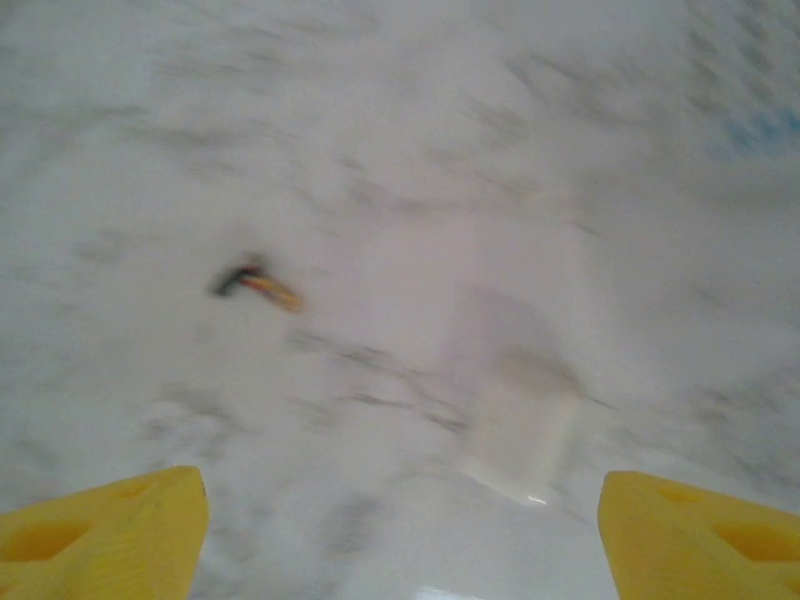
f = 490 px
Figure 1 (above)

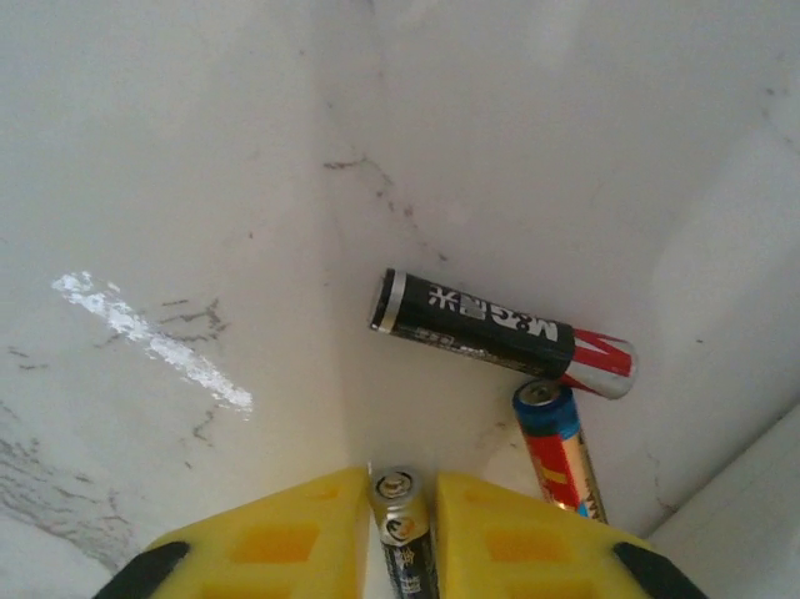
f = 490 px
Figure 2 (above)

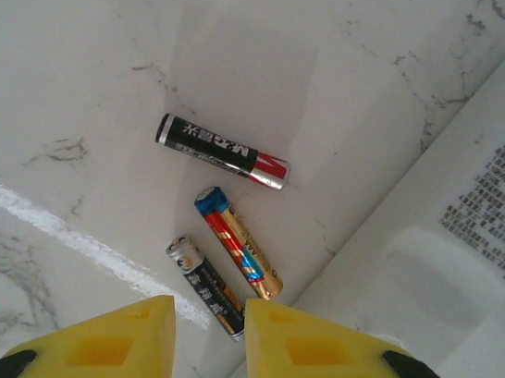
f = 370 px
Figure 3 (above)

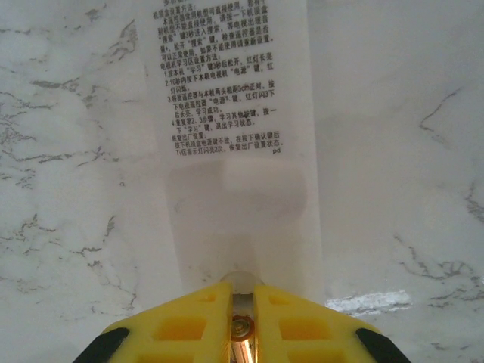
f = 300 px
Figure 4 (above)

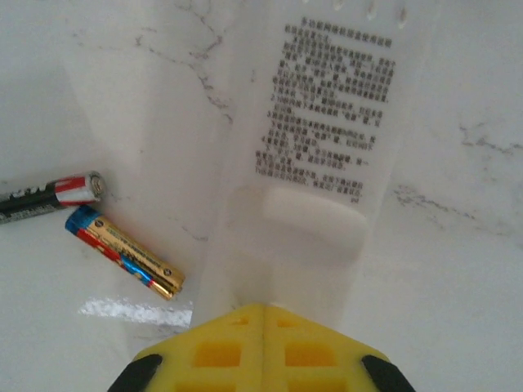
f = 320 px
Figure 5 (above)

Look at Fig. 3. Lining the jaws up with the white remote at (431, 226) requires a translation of 6.5 cm to the right and 1.3 cm up.
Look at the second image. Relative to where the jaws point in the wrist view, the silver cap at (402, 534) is 0.5 cm down.
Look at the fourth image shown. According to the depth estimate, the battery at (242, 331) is 9.2 cm from the camera.
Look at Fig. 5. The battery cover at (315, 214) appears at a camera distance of 9.8 cm.
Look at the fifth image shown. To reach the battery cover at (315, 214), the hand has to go right.
